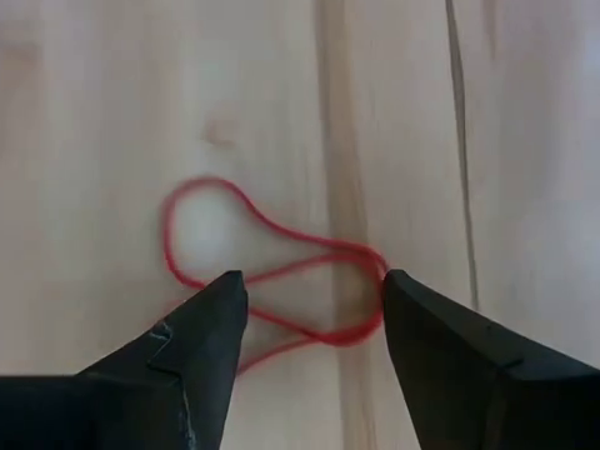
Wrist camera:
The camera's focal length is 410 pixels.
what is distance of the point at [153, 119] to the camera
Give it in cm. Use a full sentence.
The point at [153, 119] has a depth from the camera of 12.7 centimetres.
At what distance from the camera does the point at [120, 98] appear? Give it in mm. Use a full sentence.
The point at [120, 98] lies at roughly 127 millimetres from the camera.
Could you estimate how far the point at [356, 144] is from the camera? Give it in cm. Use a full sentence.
In this image, the depth of the point at [356, 144] is roughly 13.2 centimetres.
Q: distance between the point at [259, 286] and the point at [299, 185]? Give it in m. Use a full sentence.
The distance from the point at [259, 286] to the point at [299, 185] is 0.034 metres.
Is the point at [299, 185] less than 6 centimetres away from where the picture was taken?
no
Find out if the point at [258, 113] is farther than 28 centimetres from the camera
no
